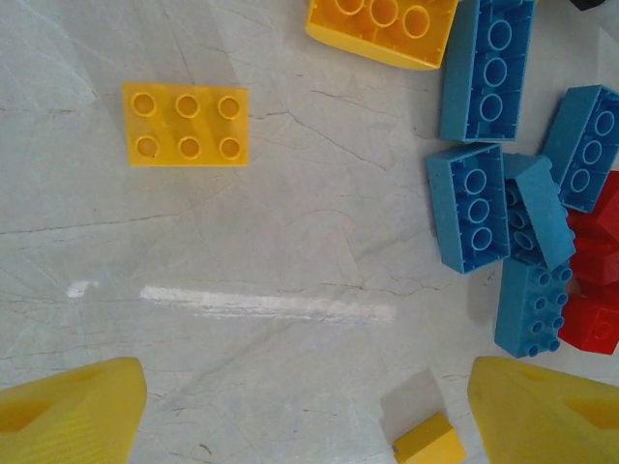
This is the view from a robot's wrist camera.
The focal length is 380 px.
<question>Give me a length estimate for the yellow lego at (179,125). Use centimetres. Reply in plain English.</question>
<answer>The object referred to as the yellow lego at (179,125) is roughly 4.7cm long.</answer>
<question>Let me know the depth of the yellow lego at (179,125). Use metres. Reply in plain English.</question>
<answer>The depth of the yellow lego at (179,125) is 0.149m.</answer>
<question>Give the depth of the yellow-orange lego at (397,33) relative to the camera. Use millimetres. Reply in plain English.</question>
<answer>The yellow-orange lego at (397,33) is at a depth of 164mm.</answer>
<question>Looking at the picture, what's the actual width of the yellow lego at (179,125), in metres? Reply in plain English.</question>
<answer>Edge to edge, the yellow lego at (179,125) spans 0.031m.</answer>
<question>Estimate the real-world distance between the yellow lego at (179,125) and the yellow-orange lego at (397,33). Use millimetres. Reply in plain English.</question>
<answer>The distance from the yellow lego at (179,125) to the yellow-orange lego at (397,33) is 101mm.</answer>
